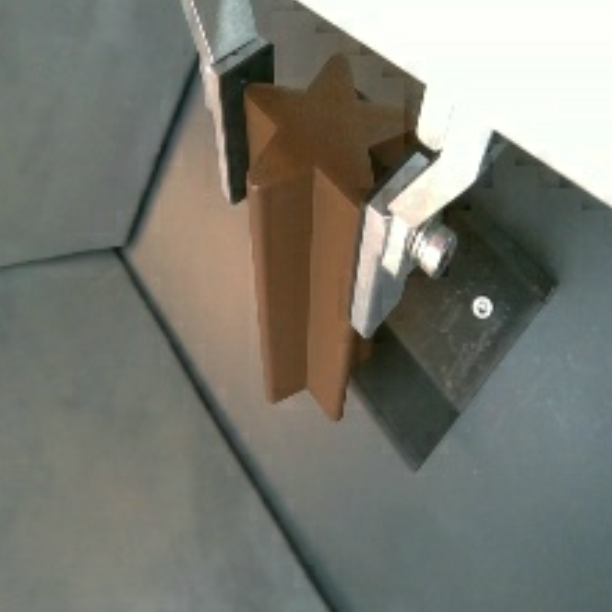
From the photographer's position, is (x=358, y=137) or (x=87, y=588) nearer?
(x=358, y=137)

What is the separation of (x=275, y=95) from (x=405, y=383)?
0.556 feet

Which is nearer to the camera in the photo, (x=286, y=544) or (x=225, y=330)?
(x=286, y=544)

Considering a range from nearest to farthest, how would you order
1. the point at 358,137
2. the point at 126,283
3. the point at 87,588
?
the point at 358,137 → the point at 87,588 → the point at 126,283

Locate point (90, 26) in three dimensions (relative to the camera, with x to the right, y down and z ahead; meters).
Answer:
(-0.172, -0.168, 0.338)

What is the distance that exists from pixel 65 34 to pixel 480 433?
14.93 inches

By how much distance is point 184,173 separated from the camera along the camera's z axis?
1.233 ft

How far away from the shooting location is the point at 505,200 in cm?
25.3

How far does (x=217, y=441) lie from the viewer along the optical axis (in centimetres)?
35.3

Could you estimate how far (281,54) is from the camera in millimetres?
322

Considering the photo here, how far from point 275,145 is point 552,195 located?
0.602 ft

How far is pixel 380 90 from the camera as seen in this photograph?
28.6cm

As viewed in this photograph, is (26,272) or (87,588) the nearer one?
(87,588)

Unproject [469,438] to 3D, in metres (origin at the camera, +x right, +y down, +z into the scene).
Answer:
(0.100, 0.061, 0.268)

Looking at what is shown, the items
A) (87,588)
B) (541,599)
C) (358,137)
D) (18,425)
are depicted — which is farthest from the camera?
(18,425)

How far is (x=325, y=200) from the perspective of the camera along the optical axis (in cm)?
12.3

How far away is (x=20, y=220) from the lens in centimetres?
39.4

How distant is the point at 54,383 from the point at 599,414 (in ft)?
1.32

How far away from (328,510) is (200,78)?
11.05 inches

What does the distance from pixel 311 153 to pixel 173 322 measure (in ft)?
0.97

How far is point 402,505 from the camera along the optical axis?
29.0 cm

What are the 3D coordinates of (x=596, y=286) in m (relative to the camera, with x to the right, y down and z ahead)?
(0.153, -0.008, 0.233)

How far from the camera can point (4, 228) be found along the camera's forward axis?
1.298ft
